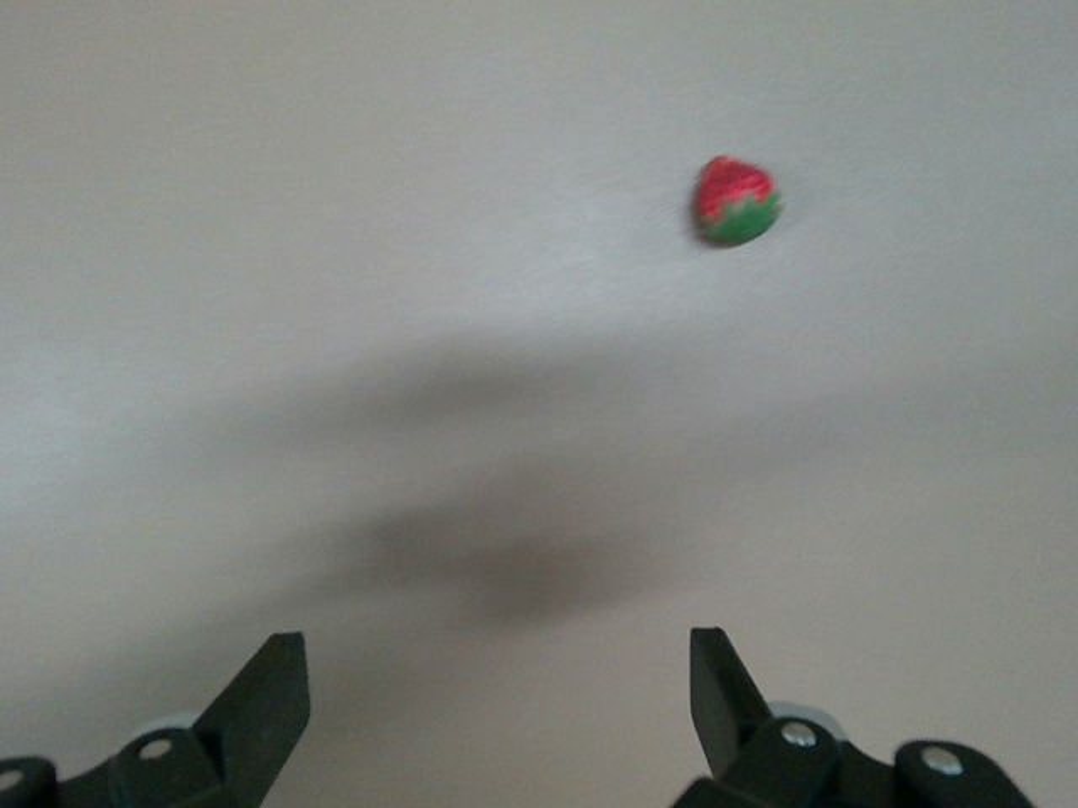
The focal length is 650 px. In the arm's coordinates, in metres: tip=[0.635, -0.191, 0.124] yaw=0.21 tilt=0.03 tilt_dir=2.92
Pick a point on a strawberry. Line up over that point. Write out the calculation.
Strawberry: pixel (738, 202)
Going straight down, the gripper lands at: (524, 508)
Gap right in the picture ~ 0.090 m
Gap up in the picture ~ 0.131 m
Picture right, in the arm's axes = (cos(yaw), sin(yaw)) = (cos(0.21), sin(0.21)) = (0.978, 0.208)
Picture up, in the arm's axes = (-sin(yaw), cos(yaw)) = (-0.208, 0.978)
Move = gap right * picture right + gap up * picture up = 0.090 * (0.978, 0.208) + 0.131 * (-0.208, 0.978) = (0.061, 0.147) m
New position = tip + move = (0.635, -0.191) + (0.061, 0.147) = (0.696, -0.044) m
Distance to move = sqrt(0.061**2 + 0.147**2) = 0.159 m
Already lined up (within 0.02 m)? 0.159 >= 0.02, so no
